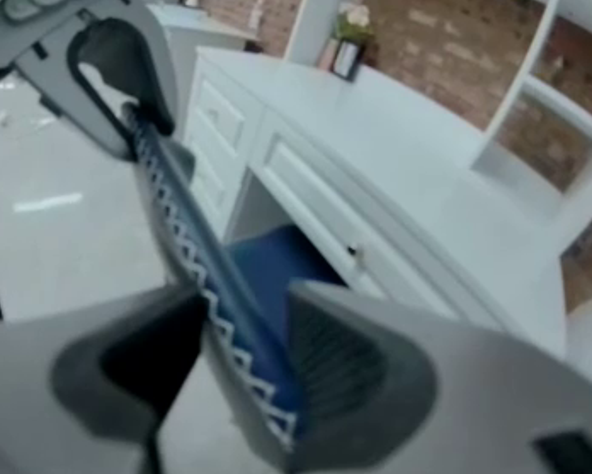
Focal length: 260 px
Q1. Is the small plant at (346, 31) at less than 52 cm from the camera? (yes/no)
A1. no

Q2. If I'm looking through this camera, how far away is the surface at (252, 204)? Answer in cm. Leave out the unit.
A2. 69.5

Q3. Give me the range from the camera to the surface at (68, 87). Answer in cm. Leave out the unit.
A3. 8.8

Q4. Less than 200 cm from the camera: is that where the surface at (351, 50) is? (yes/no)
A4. yes

